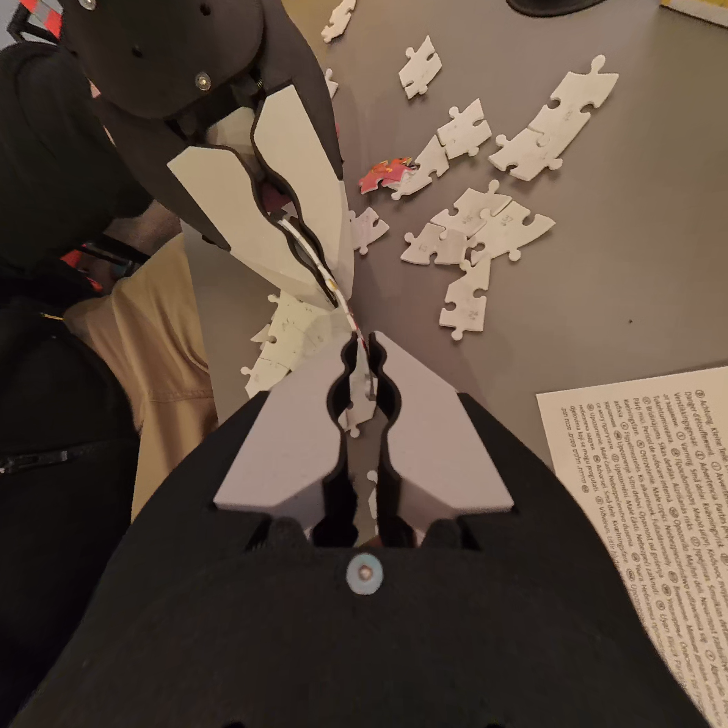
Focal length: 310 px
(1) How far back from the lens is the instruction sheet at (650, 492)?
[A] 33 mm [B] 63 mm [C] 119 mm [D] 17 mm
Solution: [C]
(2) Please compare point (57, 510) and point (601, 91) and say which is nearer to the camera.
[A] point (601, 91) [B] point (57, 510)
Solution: [A]
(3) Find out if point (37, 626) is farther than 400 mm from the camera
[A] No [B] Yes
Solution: [A]
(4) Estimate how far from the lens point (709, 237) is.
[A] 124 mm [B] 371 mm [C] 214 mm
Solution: [A]
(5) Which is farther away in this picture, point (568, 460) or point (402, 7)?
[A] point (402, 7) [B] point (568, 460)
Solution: [A]
